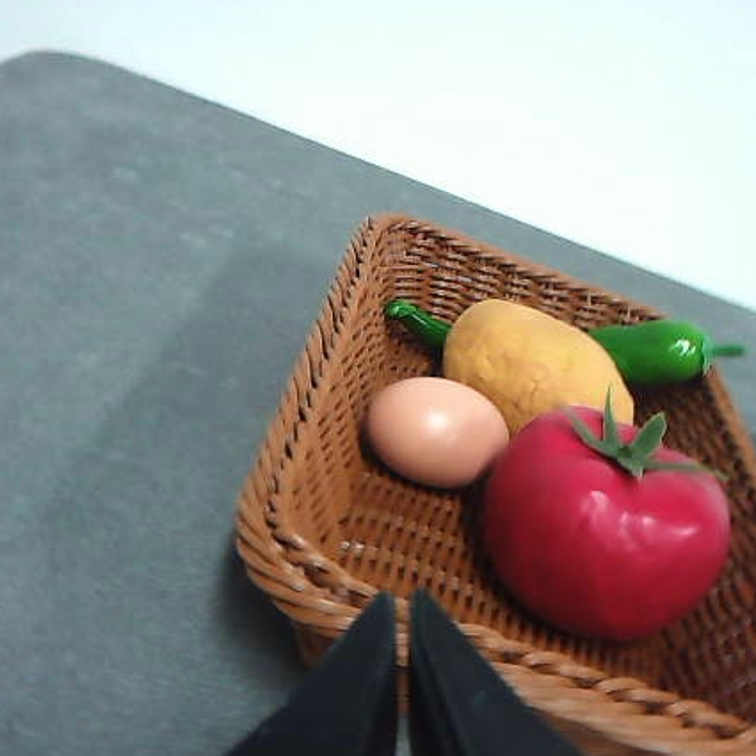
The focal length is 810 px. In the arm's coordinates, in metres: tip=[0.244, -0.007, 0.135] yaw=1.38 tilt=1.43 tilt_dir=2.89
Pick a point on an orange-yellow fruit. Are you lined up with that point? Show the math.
Orange-yellow fruit: at (536, 361)
Where the gripper would land if lowered straight down: below the picture
Error right in the picture ≈ 0.076 m
Error up in the picture ≈ 0.223 m
Picture right, in the arm's axes = (cos(yaw), sin(yaw)) = (cos(1.38), sin(1.38)) = (0.190, 0.982)
Picture up, in the arm's axes = (-sin(yaw), cos(yaw)) = (-0.982, 0.190)
Move = error right × picture right + error up × picture up = 0.076 × (0.190, 0.982) + 0.223 × (-0.982, 0.190) = (-0.205, 0.117) m
Goal = tip + move = (0.244, -0.007) + (-0.205, 0.117) = (0.039, 0.110) m
Length of the move = √((-0.205)² + 0.117²) = 0.236 m
Lined up (within 0.02 m)? 0.236 ≥ 0.02, so no
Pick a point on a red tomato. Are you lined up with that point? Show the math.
Red tomato: at (607, 527)
Where the gripper would land if lowered straight down: below the picture
Error right in the picture ≈ 0.083 m
Error up in the picture ≈ 0.113 m
Picture right, in the arm's axes = (cos(yaw), sin(yaw)) = (cos(1.38), sin(1.38)) = (0.190, 0.982)
Picture up, in the arm's axes = (-sin(yaw), cos(yaw)) = (-0.982, 0.190)
Move = error right × picture right + error up × picture up = 0.083 × (0.190, 0.982) + 0.113 × (-0.982, 0.190) = (-0.095, 0.103) m
Goal = tip + move = (0.244, -0.007) + (-0.095, 0.103) = (0.149, 0.096) m
Length of the move = √((-0.095)² + 0.103²) = 0.140 m
Lined up (within 0.02 m)? 0.140 ≥ 0.02, so no
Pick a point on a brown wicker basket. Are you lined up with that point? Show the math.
Brown wicker basket: at (335, 401)
Where the gripper would land if lowered straight down: below the picture
Error right in the picture ≈ -0.006 m
Error up in the picture ≈ 0.166 m
Picture right, in the arm's axes = (cos(yaw), sin(yaw)) = (cos(1.38), sin(1.38)) = (0.190, 0.982)
Picture up, in the arm's axes = (-sin(yaw), cos(yaw)) = (-0.982, 0.190)
Move = error right × picture right + error up × picture up = -0.006 × (0.190, 0.982) + 0.166 × (-0.982, 0.190) = (-0.164, 0.026) m
Goal = tip + move = (0.244, -0.007) + (-0.164, 0.026) = (0.080, 0.019) m
Length of the move = √((-0.164)² + 0.026²) = 0.166 m
Lined up (within 0.02 m)? 0.166 ≥ 0.02, so no
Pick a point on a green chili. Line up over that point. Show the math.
Green chili: at (653, 351)
Where the gripper would land if lowered straight down: below the picture
Error right in the picture ≈ 0.146 m
Error up in the picture ≈ 0.275 m
Picture right, in the arm's axes = (cos(yaw), sin(yaw)) = (cos(1.38), sin(1.38)) = (0.190, 0.982)
Picture up, in the arm's axes = (-sin(yaw), cos(yaw)) = (-0.982, 0.190)
Move = error right × picture right + error up × picture up = 0.146 × (0.190, 0.982) + 0.275 × (-0.982, 0.190) = (-0.242, 0.196) m
Goal = tip + move = (0.244, -0.007) + (-0.242, 0.196) = (0.002, 0.189) m
Length of the move = √((-0.242)² + 0.196²) = 0.311 m
Lined up before moving (within 0.02 m)? 0.311 ≥ 0.02, so no
